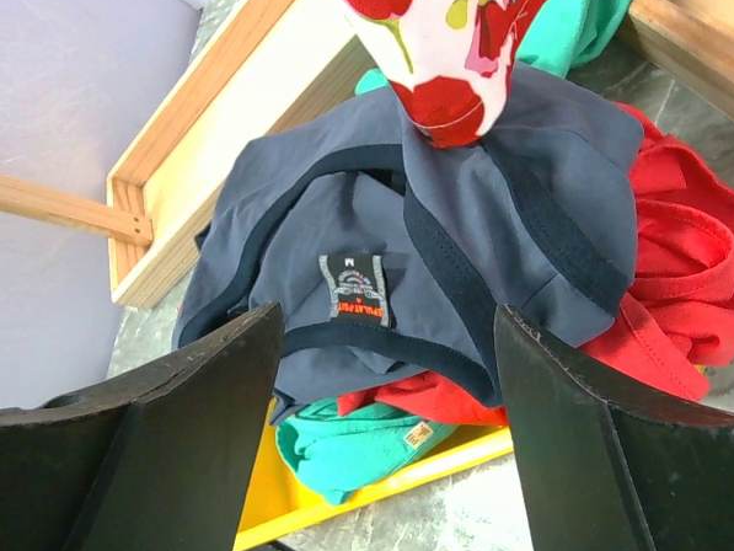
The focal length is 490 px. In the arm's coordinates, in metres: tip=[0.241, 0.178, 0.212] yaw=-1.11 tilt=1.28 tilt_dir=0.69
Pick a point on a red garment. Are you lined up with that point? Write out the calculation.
Red garment: at (708, 285)
Where the gripper would land, going straight down: (477, 338)
Error right in the image ≈ 0.073 m
Error up in the image ≈ 0.026 m
Image right, in the arm's axes = (cos(yaw), sin(yaw)) = (cos(-1.11), sin(-1.11)) = (0.445, -0.896)
Image up, in the arm's axes = (-sin(yaw), cos(yaw)) = (0.896, 0.445)
Move = error right * image right + error up * image up = 0.073 * (0.445, -0.896) + 0.026 * (0.896, 0.445) = (0.056, -0.054) m
New position = tip + move = (0.241, 0.178) + (0.056, -0.054) = (0.297, 0.124) m
Length of the move = sqrt(0.056^2 + (-0.054)^2) = 0.078 m
Lined up (within 0.02 m)? 0.078 >= 0.02, so no
